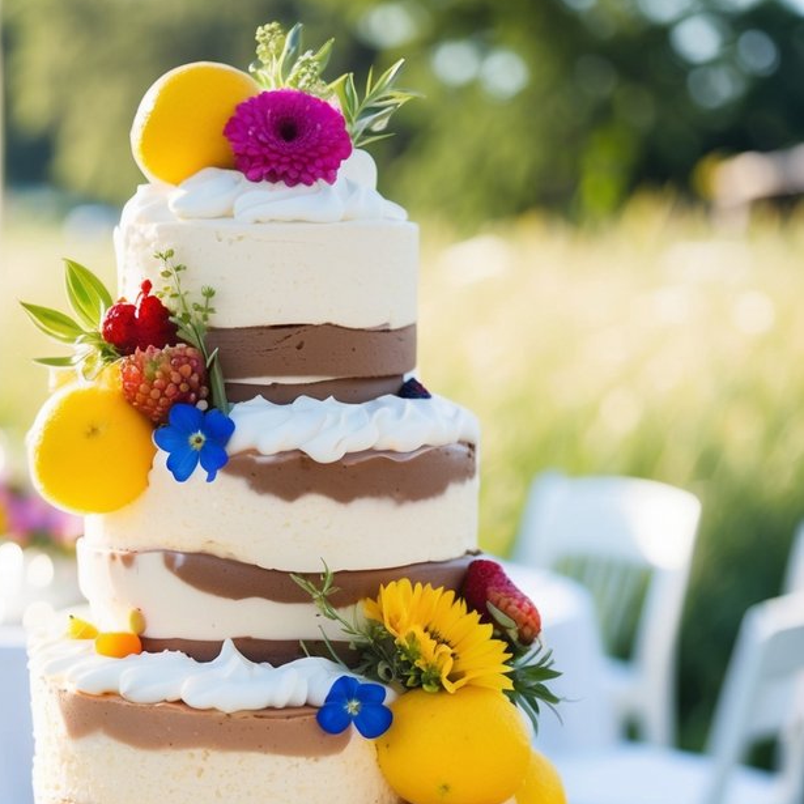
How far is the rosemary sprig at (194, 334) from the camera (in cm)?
229.7
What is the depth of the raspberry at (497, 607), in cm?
239.3
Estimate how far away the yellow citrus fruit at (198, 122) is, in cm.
230.7
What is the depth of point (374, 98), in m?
2.361
